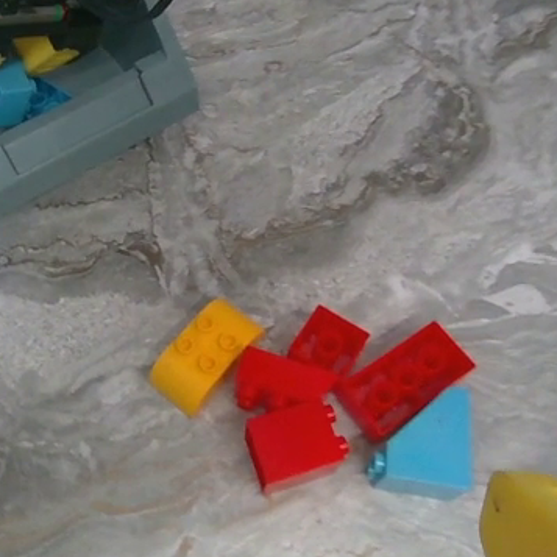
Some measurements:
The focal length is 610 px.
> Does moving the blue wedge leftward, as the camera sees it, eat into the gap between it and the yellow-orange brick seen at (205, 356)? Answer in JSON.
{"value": "yes"}
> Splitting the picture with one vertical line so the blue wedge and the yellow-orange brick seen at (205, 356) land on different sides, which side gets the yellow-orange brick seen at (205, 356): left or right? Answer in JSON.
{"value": "left"}
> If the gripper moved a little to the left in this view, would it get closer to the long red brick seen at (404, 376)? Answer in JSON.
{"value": "no"}
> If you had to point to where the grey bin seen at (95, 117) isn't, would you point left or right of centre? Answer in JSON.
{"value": "right"}
